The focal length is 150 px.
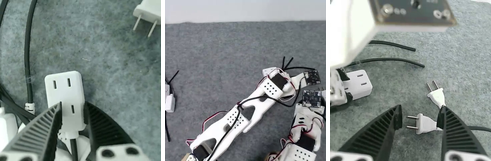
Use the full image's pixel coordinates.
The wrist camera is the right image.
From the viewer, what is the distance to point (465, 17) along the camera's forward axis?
397 millimetres

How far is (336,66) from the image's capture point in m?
0.080

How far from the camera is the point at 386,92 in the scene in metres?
0.209

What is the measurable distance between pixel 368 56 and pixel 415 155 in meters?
0.154

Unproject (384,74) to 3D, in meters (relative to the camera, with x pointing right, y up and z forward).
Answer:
(-0.039, 0.009, 0.224)

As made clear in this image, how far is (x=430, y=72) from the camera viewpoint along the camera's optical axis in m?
0.254

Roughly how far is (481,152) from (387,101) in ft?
0.461

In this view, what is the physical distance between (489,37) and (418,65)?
0.241m

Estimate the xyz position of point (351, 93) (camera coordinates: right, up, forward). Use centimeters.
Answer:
(-6.6, -1.4, 17.3)

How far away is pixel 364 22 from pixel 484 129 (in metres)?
0.222

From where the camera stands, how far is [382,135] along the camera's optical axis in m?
0.092

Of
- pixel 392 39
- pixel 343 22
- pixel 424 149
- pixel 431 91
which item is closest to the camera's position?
pixel 343 22

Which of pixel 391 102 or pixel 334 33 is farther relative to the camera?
pixel 391 102

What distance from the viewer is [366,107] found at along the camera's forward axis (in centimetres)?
19.0

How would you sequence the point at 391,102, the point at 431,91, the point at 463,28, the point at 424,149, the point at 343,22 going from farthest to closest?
1. the point at 463,28
2. the point at 431,91
3. the point at 391,102
4. the point at 424,149
5. the point at 343,22

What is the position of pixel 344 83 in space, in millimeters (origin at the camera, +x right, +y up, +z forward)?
(-75, -3, 175)

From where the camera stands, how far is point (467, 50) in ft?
1.048

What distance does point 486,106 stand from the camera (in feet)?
0.817

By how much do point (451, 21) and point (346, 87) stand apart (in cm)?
14.2

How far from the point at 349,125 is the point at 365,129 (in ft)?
0.301

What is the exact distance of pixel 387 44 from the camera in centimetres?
25.9

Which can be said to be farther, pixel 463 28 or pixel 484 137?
pixel 463 28

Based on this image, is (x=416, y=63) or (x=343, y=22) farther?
(x=416, y=63)
